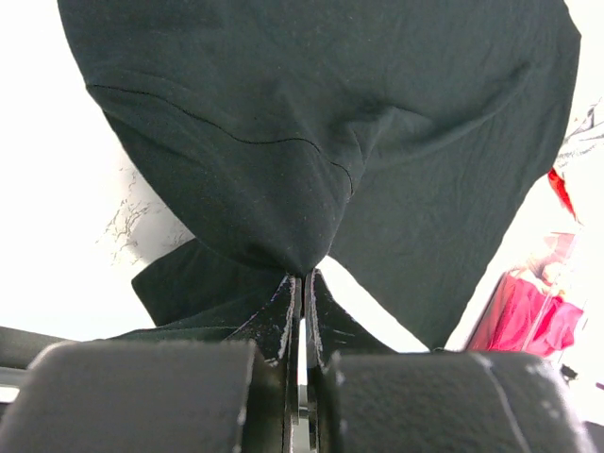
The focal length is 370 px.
front-most of pixel (x=459, y=24), pixel (x=204, y=278):
Pixel (x=204, y=278)
camera-nearest of pixel (x=26, y=39) and pixel (x=513, y=342):
Pixel (x=26, y=39)
depth of pixel (x=351, y=19):
294 mm
viewer distance to pixel (x=143, y=118):
203 mm
camera range to pixel (x=22, y=222):
198 mm
